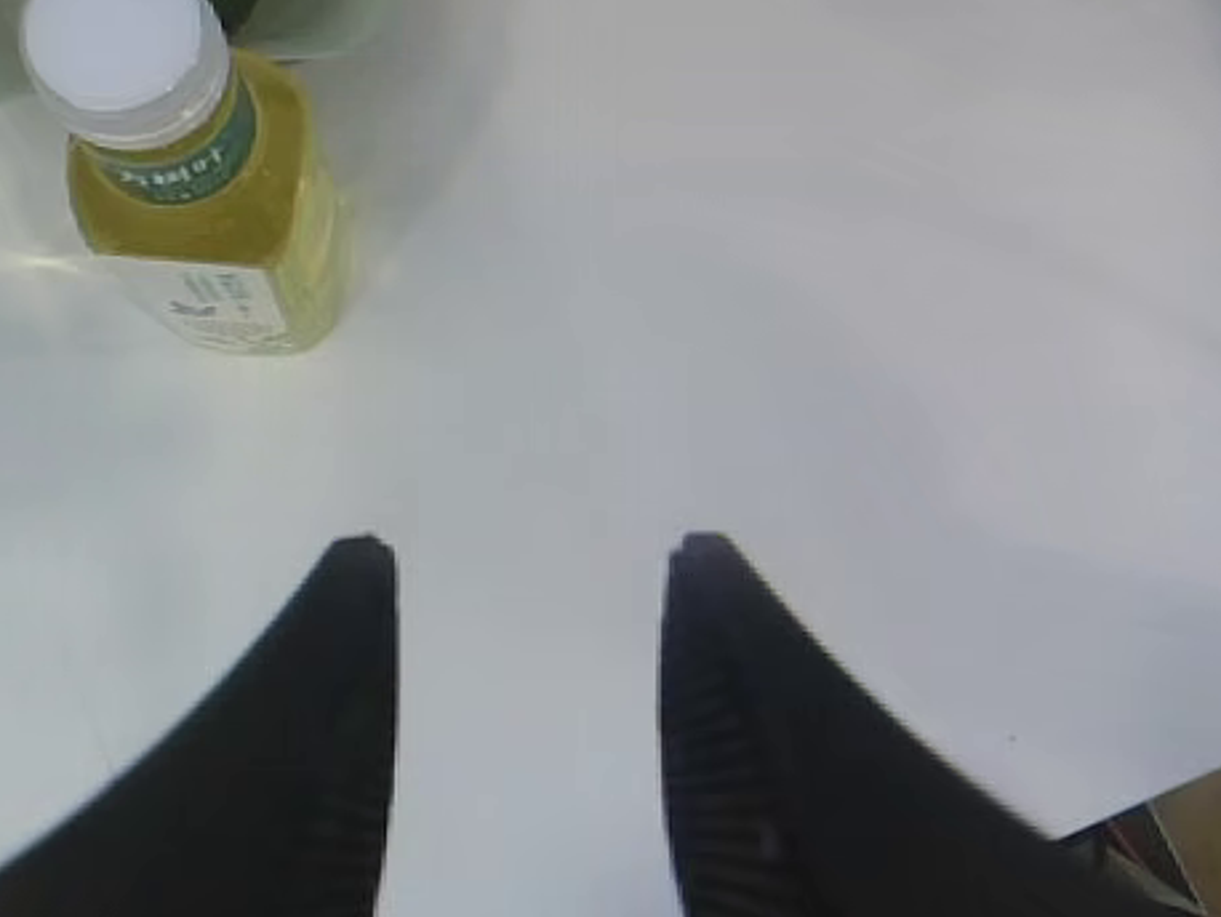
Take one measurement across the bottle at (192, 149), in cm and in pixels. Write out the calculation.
Real size ≈ 6.3 cm
Opposite edges: (71, 189), (307, 113)
Size in the image = √((307 − 71)² + (189 − 113)²) = 248 px
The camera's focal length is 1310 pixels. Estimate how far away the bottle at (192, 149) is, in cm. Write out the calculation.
Depth = focal length × real size ÷ size in the image = 1310 × 6.3 ÷ 248 = 33.3 cm
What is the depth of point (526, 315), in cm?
47.3
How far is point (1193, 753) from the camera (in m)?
0.444
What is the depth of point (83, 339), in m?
0.465
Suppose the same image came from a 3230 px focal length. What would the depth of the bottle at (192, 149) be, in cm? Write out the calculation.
Depth = focal length × real size ÷ size in the image = 3230 × 6.3 ÷ 248 = 82.1 cm
